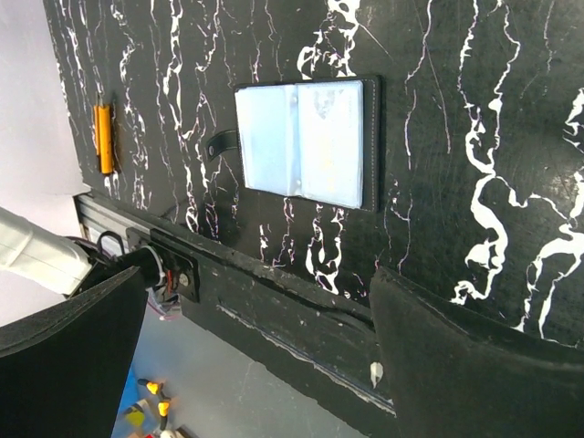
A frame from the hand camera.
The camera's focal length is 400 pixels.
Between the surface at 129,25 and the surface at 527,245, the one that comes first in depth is the surface at 527,245.
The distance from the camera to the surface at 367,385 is 38.7cm.
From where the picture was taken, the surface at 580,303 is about 24.5cm away.
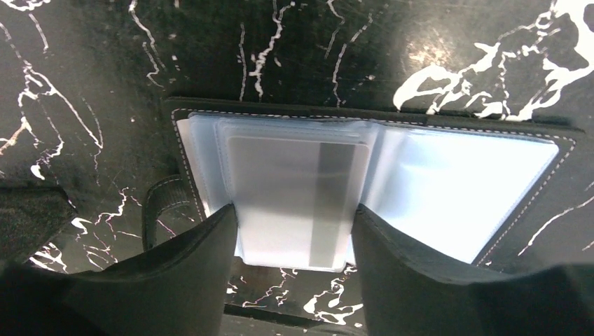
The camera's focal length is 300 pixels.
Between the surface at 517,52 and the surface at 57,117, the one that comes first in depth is the surface at 517,52.
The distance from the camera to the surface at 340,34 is 9.8cm.
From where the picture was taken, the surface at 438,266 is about 7.4cm away.
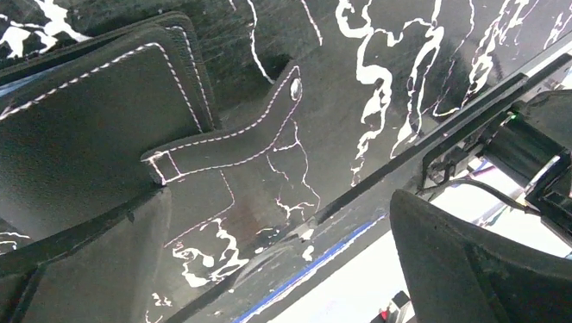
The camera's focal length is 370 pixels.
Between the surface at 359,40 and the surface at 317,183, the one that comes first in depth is the surface at 359,40.
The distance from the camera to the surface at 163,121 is 13.3cm.
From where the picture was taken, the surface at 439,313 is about 10.4cm away.
